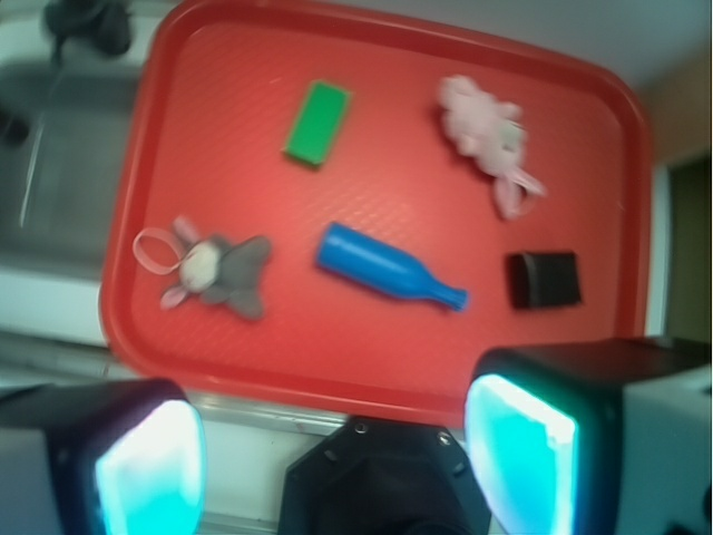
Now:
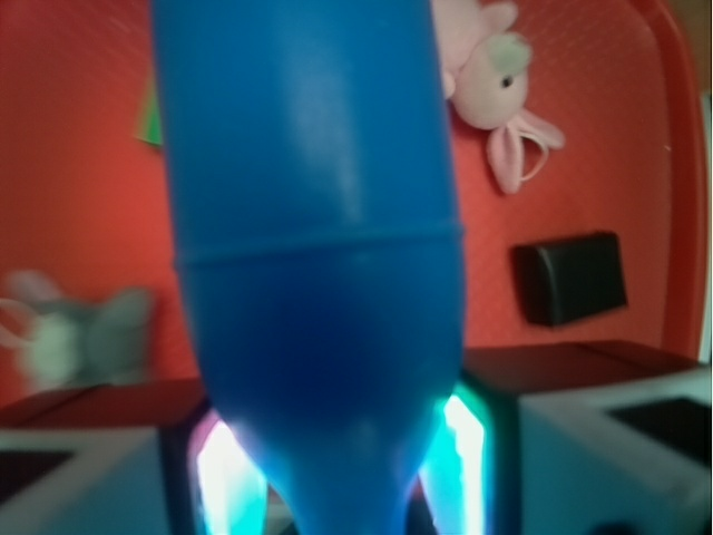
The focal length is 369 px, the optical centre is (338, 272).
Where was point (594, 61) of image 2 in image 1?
[572, 145]
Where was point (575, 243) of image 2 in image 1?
[546, 254]
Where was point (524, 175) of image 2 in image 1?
[515, 208]
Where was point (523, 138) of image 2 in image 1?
[516, 184]
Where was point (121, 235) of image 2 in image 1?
[256, 206]
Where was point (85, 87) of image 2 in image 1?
[252, 115]
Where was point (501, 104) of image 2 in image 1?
[501, 160]
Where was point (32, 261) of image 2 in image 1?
[194, 212]
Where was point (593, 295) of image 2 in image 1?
[558, 291]
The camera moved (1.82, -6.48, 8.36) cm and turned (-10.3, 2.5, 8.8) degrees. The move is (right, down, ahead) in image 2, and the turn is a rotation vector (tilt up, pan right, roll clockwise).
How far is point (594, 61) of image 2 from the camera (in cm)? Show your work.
Same point in image 1: (572, 145)
Lens distortion: too large to triangulate
Depth by eye ≈ 17.5 cm
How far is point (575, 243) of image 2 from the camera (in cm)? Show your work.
Same point in image 1: (546, 254)
Lens distortion: too large to triangulate
Depth by eye ≈ 16.3 cm
